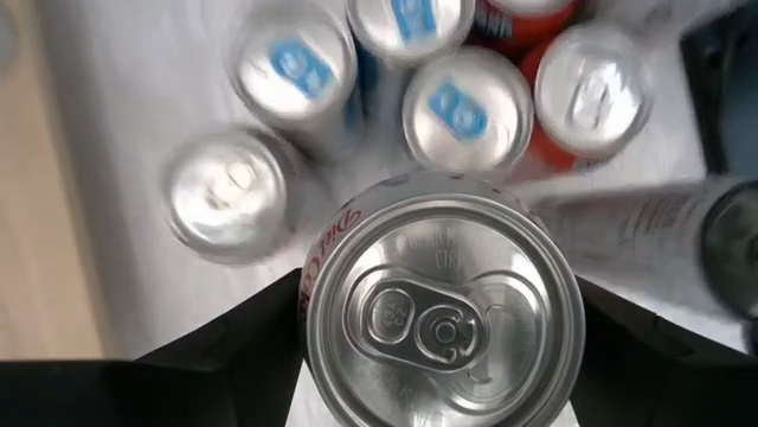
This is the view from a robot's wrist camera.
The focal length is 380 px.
Scanning the image like a line of English text, which would you come to first, the black can at [728, 242] or the plain silver can at [227, 193]? -> the plain silver can
If you push the red-sided can at [589, 97] sideways from its right side, as seen from the camera, does it move toward the gripper or away from the gripper? -> toward the gripper
Counting pixel columns from the left edge, does the plain silver can at [227, 193] sit in a lower-numbered column than the black can at [728, 242]? -> yes
Which thirds line could the red-sided can at [589, 97] reach without crossing the centre of the frame: left or right? -> right
